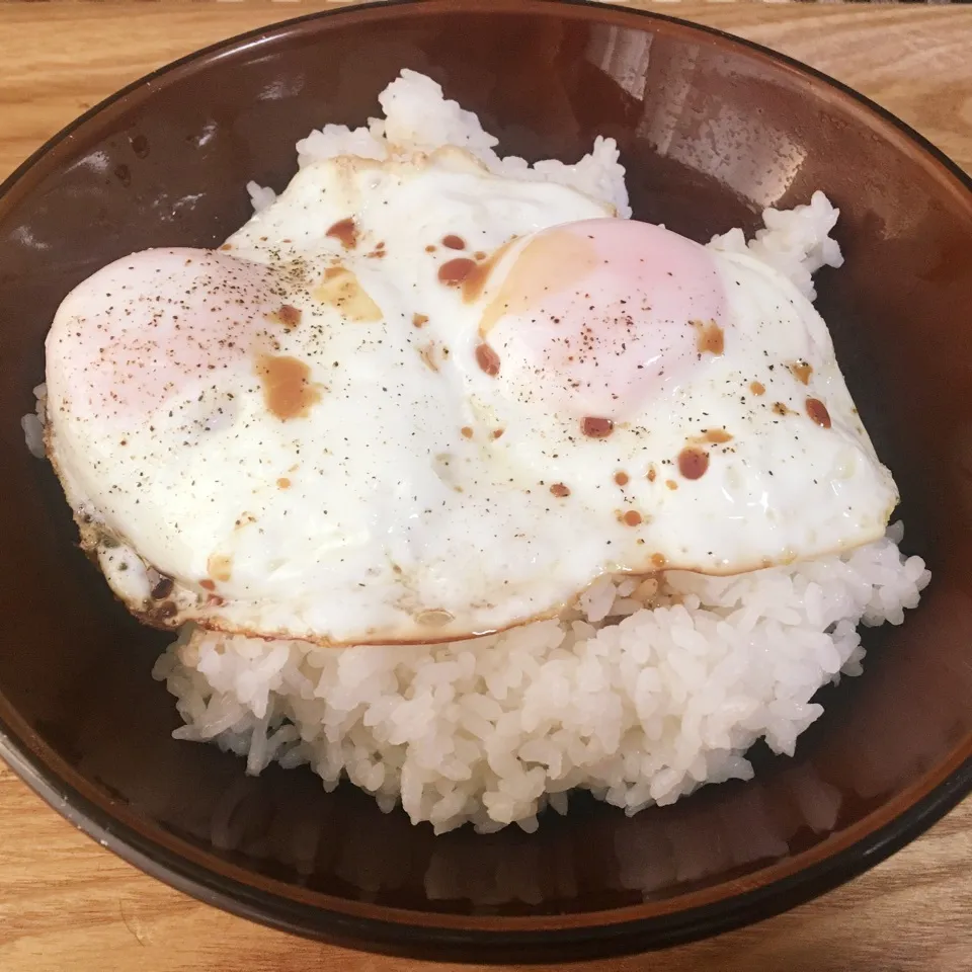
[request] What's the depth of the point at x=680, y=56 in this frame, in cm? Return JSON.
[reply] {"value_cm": 24.7}
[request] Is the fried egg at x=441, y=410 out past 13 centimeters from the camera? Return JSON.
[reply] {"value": true}
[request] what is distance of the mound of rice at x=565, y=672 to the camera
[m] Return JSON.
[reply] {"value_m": 0.216}
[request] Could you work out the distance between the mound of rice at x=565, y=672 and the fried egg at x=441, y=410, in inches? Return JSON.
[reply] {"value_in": 1.9}
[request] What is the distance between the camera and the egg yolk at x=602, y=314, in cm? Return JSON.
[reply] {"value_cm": 21.7}
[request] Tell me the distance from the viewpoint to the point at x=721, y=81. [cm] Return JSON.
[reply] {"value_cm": 24.7}
